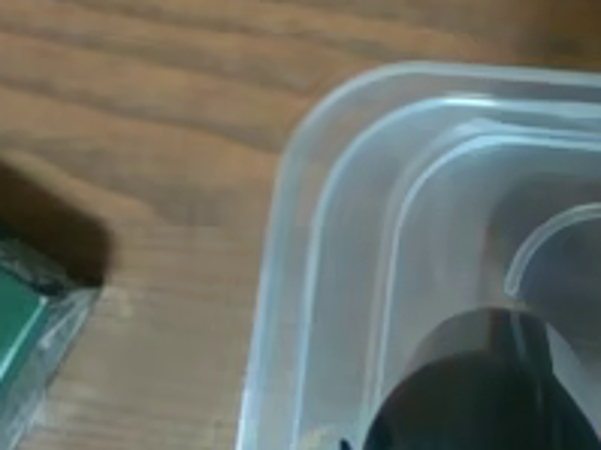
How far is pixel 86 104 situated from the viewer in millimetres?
260

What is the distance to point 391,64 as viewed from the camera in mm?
233

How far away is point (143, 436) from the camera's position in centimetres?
25.5

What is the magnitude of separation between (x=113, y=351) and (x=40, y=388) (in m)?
0.019

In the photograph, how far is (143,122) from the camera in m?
0.255

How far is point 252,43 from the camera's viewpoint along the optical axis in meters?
0.245

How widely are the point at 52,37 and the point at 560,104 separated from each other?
12.8cm

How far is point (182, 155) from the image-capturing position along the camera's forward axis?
0.251m

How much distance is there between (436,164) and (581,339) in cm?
5.3

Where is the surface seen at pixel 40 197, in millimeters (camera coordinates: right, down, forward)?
(-61, -7, 264)

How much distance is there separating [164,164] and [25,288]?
42mm

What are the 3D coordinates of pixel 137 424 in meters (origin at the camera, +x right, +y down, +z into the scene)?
(-0.037, 0.048, 0.255)

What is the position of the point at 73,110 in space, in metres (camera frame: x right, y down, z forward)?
(-0.053, -0.029, 0.261)

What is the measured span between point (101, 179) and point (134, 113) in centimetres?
1.8

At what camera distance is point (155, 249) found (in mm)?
254

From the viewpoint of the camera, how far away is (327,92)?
238mm

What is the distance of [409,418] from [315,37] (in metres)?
0.137

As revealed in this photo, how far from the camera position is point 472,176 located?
0.225 m
